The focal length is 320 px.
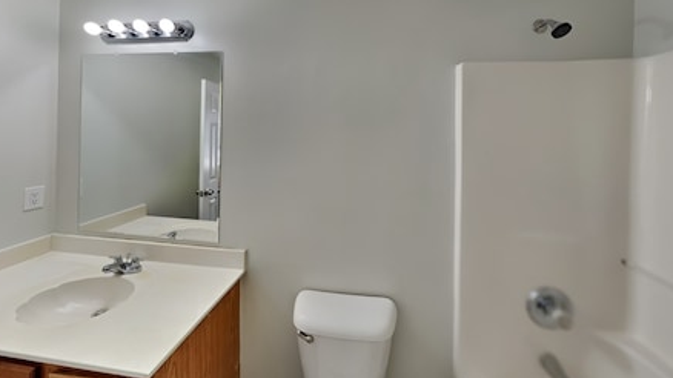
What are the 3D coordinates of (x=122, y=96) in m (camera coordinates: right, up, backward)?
(-1.14, 0.51, -1.72)

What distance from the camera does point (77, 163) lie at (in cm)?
180

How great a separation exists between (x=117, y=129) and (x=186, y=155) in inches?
17.6

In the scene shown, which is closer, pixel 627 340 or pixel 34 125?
pixel 627 340

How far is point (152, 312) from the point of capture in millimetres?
1251

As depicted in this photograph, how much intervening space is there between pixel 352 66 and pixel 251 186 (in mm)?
764

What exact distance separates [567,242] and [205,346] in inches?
60.1

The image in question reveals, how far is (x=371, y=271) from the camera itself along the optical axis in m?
1.53

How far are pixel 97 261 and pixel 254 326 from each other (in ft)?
2.90

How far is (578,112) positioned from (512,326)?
91cm

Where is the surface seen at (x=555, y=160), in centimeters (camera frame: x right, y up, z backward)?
(89, 12, -125)

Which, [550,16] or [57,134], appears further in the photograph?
[57,134]

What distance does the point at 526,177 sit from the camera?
128cm

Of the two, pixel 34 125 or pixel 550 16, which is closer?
pixel 550 16

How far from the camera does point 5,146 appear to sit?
156 cm

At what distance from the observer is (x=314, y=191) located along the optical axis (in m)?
1.55

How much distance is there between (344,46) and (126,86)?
1189 millimetres

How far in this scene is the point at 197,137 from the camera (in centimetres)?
165

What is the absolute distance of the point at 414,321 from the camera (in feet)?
4.99

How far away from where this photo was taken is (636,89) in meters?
1.18

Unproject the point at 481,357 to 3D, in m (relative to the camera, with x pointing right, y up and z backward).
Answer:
(0.61, -0.69, -1.36)
